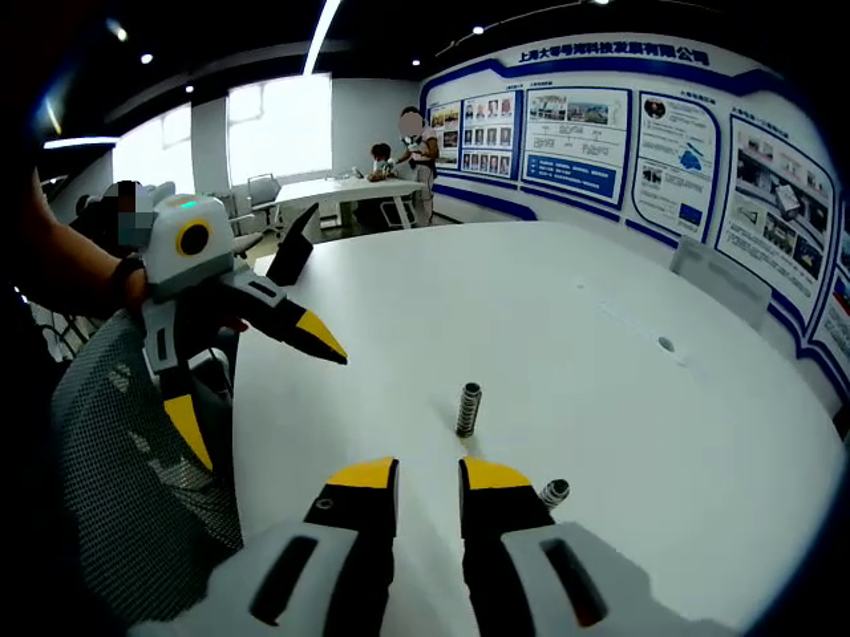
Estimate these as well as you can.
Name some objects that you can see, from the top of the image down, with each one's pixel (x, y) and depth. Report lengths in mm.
1. gray office chair: [263, 190]; 3213 mm
2. white desk: [302, 194]; 1924 mm
3. white chair: [388, 209]; 2251 mm
4. gray office chair: [243, 242]; 1872 mm
5. metal spring: [472, 394]; 199 mm
6. metal spring: [555, 491]; 132 mm

